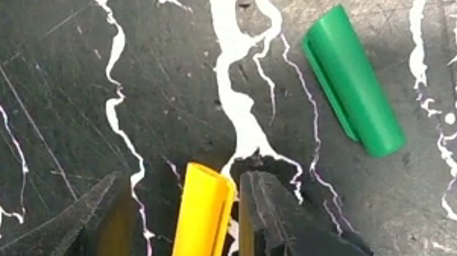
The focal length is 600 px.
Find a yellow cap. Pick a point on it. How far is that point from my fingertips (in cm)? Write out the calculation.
Where the fingertips would meet: at (184, 183), depth ≈ 14.9 cm
Yellow cap: at (207, 194), depth ≈ 17.0 cm
Forward = object depth - fingertip depth = 17.0 - 14.9 = 2.1 cm
Right of the fingertips ≈ 0.5 cm
Down from the fingertips ≈ 0.6 cm
Distance = √(forward² + right² + down²) = √(2.1² + 0.5² + 0.6²) = 2.2 cm
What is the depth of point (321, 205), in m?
0.17
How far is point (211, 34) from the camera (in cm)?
17.4
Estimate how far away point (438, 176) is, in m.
0.17
